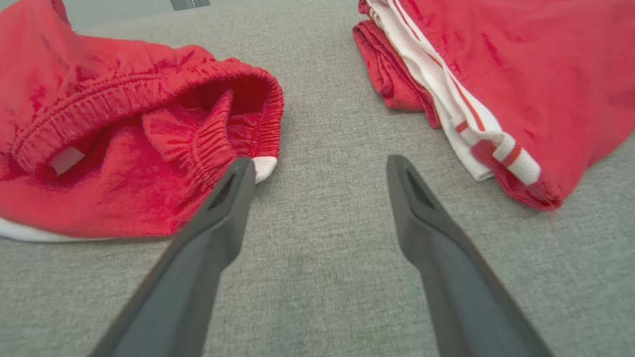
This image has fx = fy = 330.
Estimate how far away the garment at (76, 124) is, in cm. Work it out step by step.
Physical size ≈ 10.6 cm
Endpoints: (33, 240), (109, 39)
Apparent size = √((109 - 33)² + (240 - 39)²) = 215 px
Depth = focal length · physical size / apparent size = 330 · 10.6 / 215 = 16.3 cm
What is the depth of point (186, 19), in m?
0.333
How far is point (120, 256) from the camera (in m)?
0.145
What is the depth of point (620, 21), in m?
0.196
